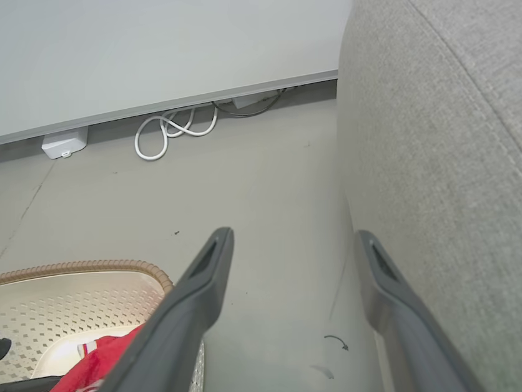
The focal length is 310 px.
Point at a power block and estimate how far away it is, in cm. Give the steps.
Location: (64, 143)
Edge pixels: (42, 149), (86, 139)
Size in pixels = sqrt((86 - 42)^2 + (149 - 139)^2) = 45 px
Real size: about 10.0 cm
Depth = focal length * real size / size in pixels = 310 * 10.0 / 45 = 68.9 cm
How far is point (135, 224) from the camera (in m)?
0.557
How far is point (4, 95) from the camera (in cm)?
58.8
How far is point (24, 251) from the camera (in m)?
0.554
